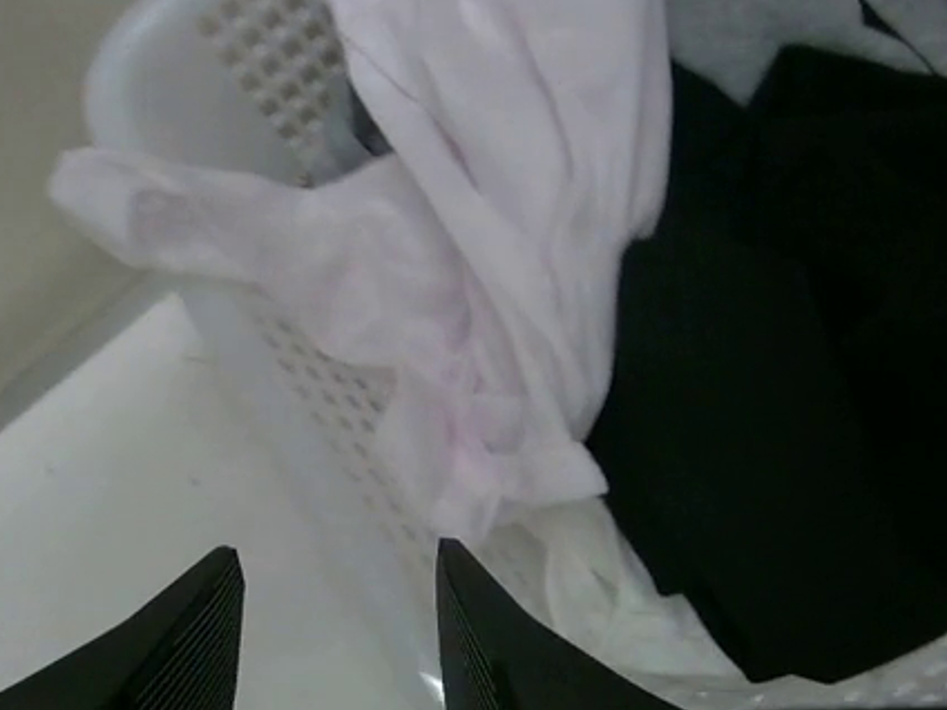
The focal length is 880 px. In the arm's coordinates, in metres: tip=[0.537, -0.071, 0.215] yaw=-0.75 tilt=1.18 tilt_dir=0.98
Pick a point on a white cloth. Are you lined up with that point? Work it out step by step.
White cloth: at (503, 30)
Where the gripper would land if lowered vertically: (551, 631)
Offset right in the picture ≈ 0.021 m (measured parallel to the ground, though from here the point appears left of the landing spot)
Offset up in the picture ≈ 0.162 m
Picture right, in the arm's axes = (cos(yaw), sin(yaw)) = (cos(-0.75), sin(-0.75)) = (0.732, -0.682)
Picture up, in the arm's axes = (-sin(yaw), cos(yaw)) = (0.682, 0.732)
Move = offset right × picture right + offset up × picture up = 0.021 × (0.732, -0.682) + 0.162 × (0.682, 0.732) = (0.126, 0.104) m
Target = tip + move = (0.537, -0.071) + (0.126, 0.104) = (0.663, 0.033) m
Length of the move = √(0.126² + 0.104²) = 0.163 m
Lined up (within 0.02 m)? 0.163 ≥ 0.02, so no
